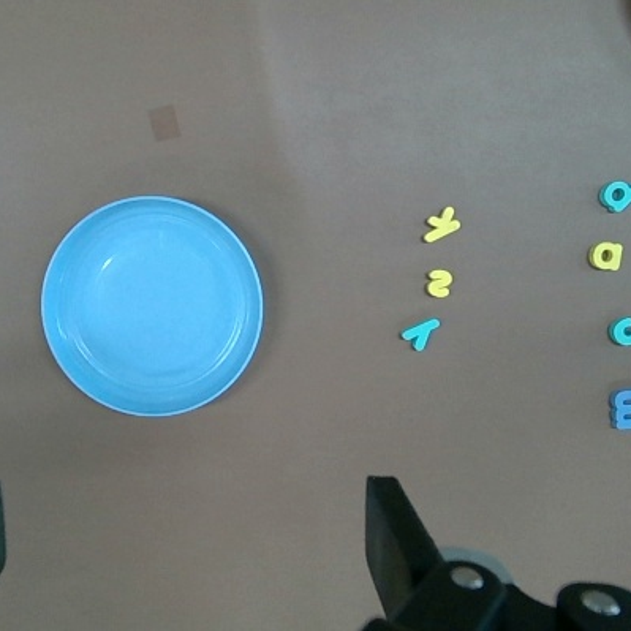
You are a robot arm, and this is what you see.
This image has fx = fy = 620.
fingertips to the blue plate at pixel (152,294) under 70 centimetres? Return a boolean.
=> true
